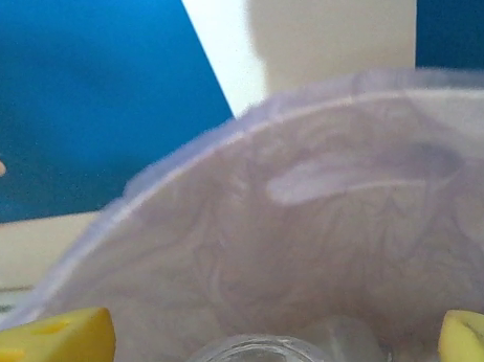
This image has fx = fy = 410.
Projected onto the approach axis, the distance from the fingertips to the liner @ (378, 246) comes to thirteen centimetres.
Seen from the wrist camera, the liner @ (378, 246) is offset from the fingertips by six centimetres right.
